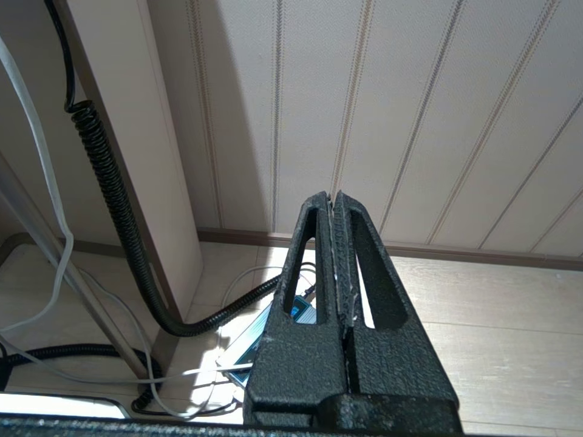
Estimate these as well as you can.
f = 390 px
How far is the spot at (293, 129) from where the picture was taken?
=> 69.2 cm
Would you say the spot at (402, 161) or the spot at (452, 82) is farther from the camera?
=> The spot at (402, 161)
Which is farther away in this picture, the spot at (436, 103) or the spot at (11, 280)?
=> The spot at (11, 280)
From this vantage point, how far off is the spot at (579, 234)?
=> 78.7 cm
